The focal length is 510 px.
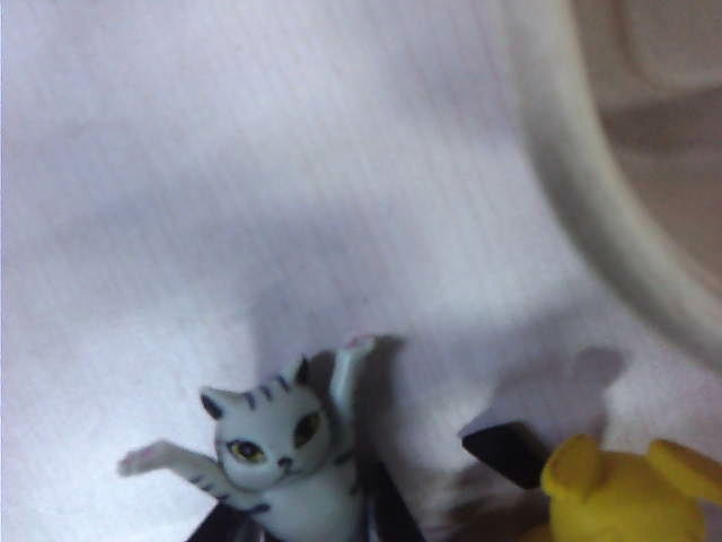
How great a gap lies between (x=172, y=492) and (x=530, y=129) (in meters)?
0.098

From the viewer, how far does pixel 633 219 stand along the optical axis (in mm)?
90

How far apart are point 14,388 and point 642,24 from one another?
130 millimetres

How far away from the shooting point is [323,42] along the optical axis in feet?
0.275

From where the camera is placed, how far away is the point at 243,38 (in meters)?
0.084

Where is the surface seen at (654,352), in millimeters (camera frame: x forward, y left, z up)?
(98, -54, -16)

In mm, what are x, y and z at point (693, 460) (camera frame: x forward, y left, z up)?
(86, -54, -32)

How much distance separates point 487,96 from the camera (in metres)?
0.086

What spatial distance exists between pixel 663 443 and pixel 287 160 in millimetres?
82

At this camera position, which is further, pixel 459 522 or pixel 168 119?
pixel 459 522

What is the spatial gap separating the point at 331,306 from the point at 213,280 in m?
0.022

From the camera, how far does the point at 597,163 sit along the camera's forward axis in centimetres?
8.7

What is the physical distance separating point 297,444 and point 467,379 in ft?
0.117

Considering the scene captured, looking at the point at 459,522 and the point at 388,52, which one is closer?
the point at 388,52

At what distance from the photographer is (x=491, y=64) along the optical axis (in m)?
0.085

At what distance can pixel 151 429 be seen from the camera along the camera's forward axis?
3.99 inches

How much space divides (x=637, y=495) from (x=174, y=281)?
0.086 meters

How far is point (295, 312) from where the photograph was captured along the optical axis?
9.5cm

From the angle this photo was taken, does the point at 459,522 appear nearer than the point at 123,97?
No

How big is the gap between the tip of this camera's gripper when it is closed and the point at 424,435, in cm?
2.2

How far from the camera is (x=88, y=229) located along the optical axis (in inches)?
3.60

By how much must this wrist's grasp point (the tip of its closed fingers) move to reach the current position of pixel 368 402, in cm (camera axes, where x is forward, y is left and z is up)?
(0.4, -0.9, 1.1)

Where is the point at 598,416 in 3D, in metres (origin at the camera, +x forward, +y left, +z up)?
(0.101, -0.045, -0.029)

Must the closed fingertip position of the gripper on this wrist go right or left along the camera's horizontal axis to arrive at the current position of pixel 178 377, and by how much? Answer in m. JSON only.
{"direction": "left", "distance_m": 0.027}
